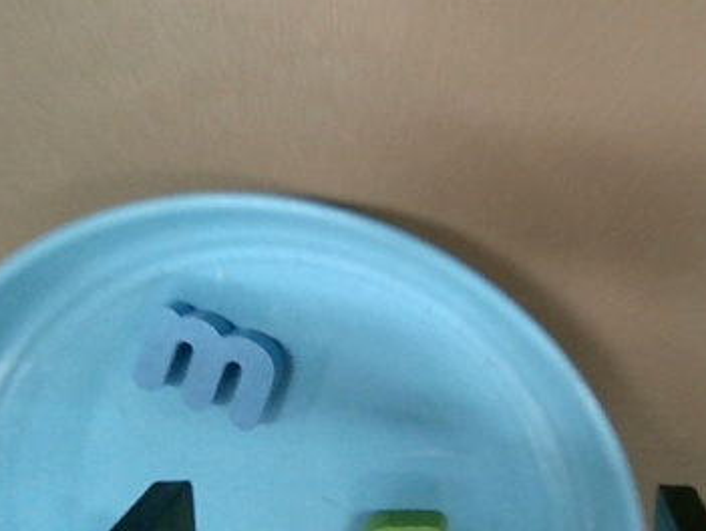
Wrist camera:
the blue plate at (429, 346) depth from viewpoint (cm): 20.5
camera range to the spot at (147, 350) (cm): 21.6
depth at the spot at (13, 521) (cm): 24.0
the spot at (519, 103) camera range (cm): 19.2
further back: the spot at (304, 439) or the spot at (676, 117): spot at (304, 439)
